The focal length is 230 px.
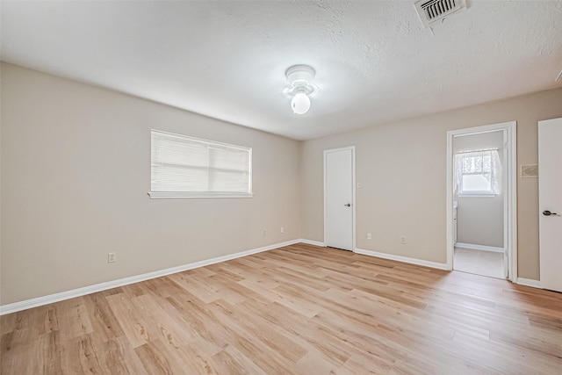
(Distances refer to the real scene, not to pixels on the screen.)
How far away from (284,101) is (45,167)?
2.86 meters

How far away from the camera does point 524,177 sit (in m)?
3.04

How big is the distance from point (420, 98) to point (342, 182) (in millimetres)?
2193

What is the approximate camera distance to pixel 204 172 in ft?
12.9

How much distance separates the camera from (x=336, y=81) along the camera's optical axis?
8.71 feet

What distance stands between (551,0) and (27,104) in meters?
4.55

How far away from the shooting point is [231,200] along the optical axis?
4.27 m

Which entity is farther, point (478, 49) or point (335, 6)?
point (478, 49)

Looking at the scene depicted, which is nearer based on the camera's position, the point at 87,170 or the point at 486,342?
the point at 486,342

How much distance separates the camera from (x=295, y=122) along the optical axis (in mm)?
4211

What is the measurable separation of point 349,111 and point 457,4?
6.78 feet

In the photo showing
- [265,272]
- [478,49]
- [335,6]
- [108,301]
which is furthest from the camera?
[265,272]

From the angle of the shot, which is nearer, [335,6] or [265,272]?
[335,6]

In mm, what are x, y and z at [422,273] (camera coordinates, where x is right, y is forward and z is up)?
(2095, 3422, -1271)

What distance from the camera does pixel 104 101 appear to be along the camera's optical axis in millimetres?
2889

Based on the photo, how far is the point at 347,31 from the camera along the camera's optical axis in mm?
1838

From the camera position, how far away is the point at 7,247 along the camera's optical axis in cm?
230

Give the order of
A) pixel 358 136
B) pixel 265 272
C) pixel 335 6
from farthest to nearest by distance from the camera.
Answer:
pixel 358 136
pixel 265 272
pixel 335 6

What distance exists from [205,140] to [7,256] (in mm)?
2625

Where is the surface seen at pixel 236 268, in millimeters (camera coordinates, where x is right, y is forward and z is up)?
(-705, 3680, -1284)

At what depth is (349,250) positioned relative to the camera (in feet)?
15.7

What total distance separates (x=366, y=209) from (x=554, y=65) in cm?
297

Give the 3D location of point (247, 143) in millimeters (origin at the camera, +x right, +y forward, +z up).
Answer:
(-664, 4547, 862)
